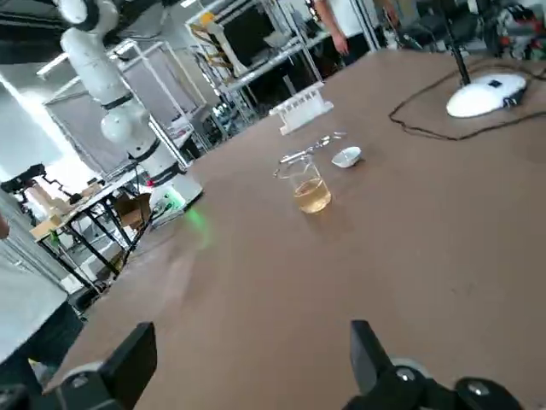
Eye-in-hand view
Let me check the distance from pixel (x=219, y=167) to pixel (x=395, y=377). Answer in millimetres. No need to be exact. About 1363 millimetres apart.
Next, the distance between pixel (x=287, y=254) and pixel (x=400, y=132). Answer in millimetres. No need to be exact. Estimated: 402 millimetres.
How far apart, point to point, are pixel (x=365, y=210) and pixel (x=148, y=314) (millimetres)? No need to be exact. Just about 501 millimetres.
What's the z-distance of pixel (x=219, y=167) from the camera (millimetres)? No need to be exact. The depth is 1424 millimetres.
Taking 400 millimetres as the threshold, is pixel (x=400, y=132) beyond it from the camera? yep
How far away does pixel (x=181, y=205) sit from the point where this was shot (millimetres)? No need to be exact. About 1160 millimetres.
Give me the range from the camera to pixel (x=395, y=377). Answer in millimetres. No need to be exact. Close to 107 millimetres.
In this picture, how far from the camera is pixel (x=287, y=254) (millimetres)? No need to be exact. Estimated at 615 millimetres.
